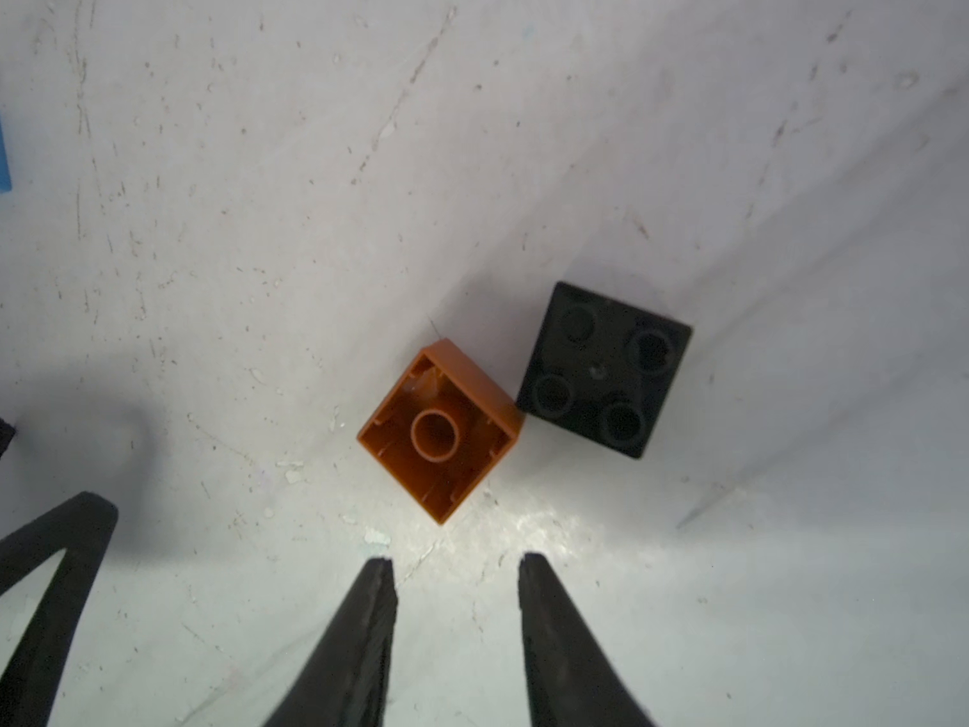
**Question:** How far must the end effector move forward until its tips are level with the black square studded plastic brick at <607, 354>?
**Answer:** Around 25 millimetres forward.

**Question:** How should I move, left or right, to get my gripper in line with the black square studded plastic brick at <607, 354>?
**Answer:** The black square studded plastic brick at <607, 354>? right.

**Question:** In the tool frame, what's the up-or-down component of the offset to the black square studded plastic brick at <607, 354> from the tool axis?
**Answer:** Looks like 39 millimetres up.

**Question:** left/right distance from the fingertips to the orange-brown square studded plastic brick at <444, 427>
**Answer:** 3 millimetres to the left, roughly.

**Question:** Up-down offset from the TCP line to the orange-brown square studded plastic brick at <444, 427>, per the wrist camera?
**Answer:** Looks like 14 millimetres up.

